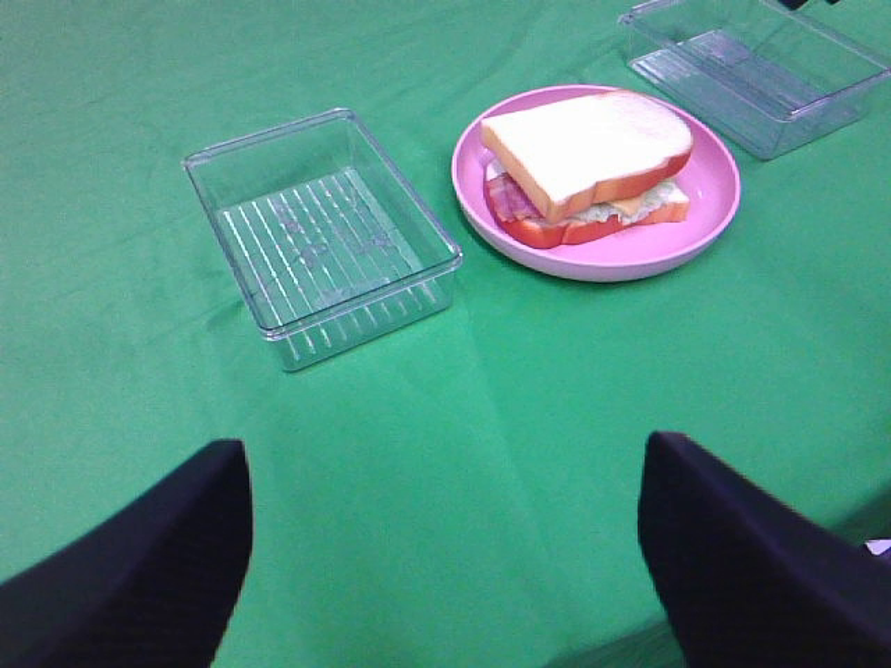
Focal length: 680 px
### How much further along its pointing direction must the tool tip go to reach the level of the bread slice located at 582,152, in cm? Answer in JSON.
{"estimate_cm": 39.2}

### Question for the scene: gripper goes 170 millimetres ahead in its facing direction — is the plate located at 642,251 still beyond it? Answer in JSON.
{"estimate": true}

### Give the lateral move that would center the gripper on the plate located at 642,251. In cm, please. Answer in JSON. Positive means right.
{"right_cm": 14.9}

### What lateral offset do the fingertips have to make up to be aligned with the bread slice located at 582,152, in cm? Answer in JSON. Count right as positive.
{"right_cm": 10.5}

